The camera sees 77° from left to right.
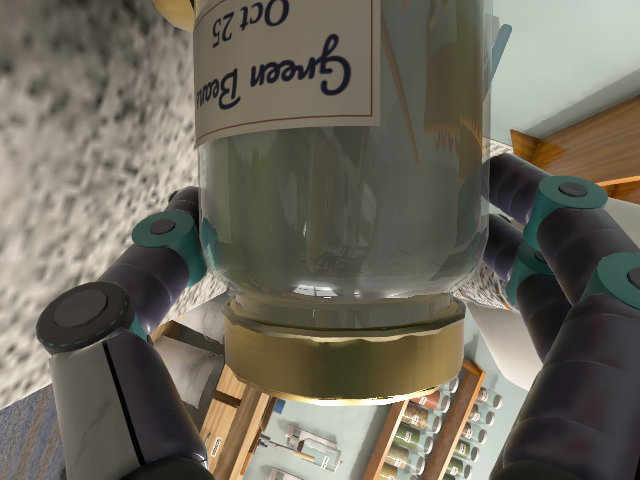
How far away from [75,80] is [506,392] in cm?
276.2

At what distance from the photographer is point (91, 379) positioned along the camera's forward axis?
0.217 feet

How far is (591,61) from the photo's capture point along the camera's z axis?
97.5 centimetres

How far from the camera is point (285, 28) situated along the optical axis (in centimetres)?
7.7

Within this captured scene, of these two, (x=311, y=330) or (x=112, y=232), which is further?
(x=112, y=232)

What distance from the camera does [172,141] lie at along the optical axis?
0.162m

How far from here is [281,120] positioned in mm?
78

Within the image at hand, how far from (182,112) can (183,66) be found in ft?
0.060

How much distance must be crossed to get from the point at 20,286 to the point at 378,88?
4.28 inches

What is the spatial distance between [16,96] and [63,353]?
0.193 ft

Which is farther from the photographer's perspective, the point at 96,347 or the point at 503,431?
the point at 503,431

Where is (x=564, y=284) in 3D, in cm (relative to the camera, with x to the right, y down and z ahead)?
(4.7, 0.9, 7.7)

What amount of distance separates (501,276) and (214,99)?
0.085 meters

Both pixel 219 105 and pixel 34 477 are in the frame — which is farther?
pixel 34 477

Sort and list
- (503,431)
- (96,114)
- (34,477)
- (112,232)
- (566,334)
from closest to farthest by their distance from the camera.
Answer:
(566,334), (96,114), (112,232), (34,477), (503,431)

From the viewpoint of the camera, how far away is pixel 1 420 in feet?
4.994

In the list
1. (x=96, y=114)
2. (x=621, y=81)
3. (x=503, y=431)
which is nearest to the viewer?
(x=96, y=114)

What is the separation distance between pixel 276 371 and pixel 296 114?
2.17 inches

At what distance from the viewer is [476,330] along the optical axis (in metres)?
2.409

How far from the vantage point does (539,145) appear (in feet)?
5.147

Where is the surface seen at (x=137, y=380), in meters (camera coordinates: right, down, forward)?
(-0.030, 0.023, 0.067)

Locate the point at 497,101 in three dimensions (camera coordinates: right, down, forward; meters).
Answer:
(0.616, -0.480, 1.392)

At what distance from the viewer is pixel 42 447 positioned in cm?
186.9
